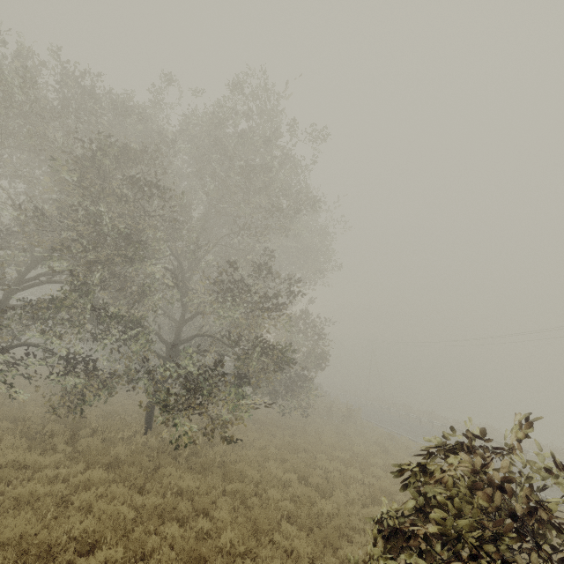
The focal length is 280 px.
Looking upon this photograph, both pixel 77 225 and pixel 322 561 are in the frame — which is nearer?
pixel 322 561

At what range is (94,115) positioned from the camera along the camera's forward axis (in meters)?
11.0

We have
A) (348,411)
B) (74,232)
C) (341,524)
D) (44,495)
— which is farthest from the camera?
(348,411)

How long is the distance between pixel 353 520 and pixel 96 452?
840 centimetres

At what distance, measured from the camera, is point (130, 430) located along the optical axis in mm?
11430

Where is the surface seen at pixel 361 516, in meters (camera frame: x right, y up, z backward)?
(2.34, -6.88, -8.26)

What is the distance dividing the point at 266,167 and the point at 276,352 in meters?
8.20

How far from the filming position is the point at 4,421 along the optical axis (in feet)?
33.3

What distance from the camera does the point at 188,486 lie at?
8289 mm

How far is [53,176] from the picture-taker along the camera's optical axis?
12.0 metres

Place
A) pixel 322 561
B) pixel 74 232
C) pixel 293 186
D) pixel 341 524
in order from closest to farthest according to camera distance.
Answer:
1. pixel 322 561
2. pixel 341 524
3. pixel 74 232
4. pixel 293 186

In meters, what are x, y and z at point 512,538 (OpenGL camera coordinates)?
(2.60, -2.90, -3.18)

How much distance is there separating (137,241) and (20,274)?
245 inches

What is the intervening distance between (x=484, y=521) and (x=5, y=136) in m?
16.8

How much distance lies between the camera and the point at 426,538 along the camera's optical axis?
3.75m

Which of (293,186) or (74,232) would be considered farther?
(293,186)

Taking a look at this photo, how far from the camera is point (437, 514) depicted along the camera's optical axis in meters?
3.24

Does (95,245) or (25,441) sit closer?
(95,245)

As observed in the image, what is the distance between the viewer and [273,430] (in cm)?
1648

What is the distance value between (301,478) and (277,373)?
3.96m

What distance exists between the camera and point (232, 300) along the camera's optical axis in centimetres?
1158

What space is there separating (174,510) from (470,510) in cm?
671

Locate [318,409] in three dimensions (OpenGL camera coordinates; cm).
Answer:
(324, -1130, -2502)
